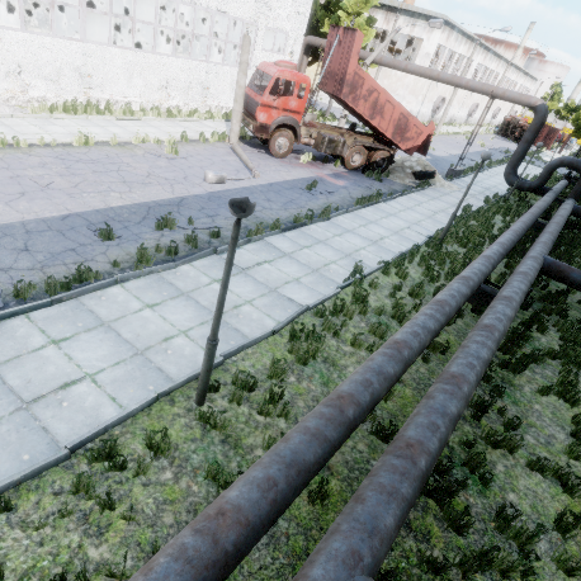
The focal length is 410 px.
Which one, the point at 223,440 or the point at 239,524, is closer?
the point at 239,524

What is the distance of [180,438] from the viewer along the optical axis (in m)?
5.61

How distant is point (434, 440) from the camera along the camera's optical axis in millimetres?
5278

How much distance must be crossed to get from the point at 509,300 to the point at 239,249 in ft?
22.3

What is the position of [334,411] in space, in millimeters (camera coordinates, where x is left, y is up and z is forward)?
(-546, -1578, 5161)

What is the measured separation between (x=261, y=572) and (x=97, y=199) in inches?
425

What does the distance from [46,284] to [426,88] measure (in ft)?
177

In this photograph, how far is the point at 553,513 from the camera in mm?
6480

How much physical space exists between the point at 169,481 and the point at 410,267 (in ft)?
35.3

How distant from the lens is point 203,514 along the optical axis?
3604mm

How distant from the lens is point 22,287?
23.3 ft

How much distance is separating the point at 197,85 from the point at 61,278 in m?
20.9

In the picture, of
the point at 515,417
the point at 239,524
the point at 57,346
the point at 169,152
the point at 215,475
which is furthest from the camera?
the point at 169,152

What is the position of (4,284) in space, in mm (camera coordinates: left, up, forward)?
(5519, 101, 7372)

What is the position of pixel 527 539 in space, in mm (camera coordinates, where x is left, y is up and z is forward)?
(-3252, -3473, 5621)

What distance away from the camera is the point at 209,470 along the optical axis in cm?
518

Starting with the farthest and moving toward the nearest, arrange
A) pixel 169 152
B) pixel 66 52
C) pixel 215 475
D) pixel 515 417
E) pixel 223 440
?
1. pixel 66 52
2. pixel 169 152
3. pixel 515 417
4. pixel 223 440
5. pixel 215 475

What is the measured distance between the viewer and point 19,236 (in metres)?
8.93

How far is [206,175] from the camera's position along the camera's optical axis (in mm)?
15375

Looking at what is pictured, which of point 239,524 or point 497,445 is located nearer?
point 239,524

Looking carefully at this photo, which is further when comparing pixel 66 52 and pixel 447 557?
pixel 66 52

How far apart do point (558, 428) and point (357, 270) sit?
6.04m

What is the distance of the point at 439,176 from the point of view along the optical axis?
26006 mm
